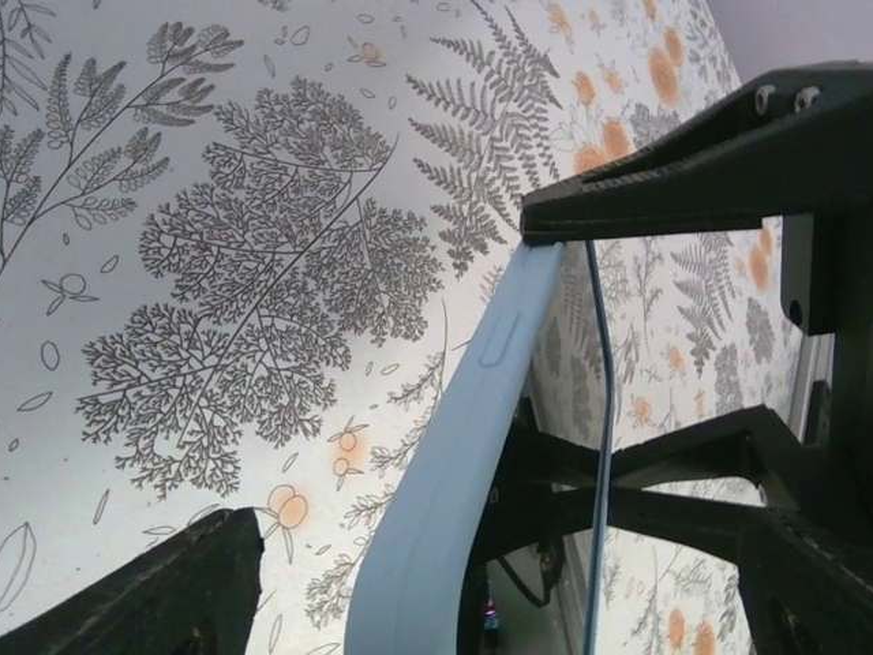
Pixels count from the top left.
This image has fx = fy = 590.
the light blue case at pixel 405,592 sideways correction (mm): left by 11
